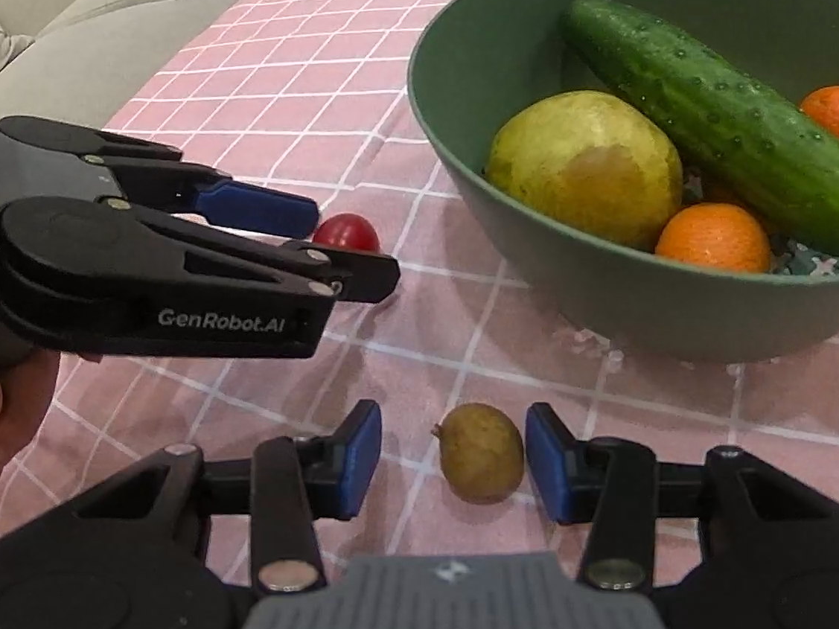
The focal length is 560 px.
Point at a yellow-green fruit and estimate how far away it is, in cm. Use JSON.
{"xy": [583, 158], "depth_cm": 16.2}
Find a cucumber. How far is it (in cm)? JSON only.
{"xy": [728, 122], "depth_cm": 15.3}
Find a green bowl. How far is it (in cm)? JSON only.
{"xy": [798, 31], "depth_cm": 19.4}
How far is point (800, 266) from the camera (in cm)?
15.1
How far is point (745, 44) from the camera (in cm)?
21.5
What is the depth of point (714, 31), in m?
0.219
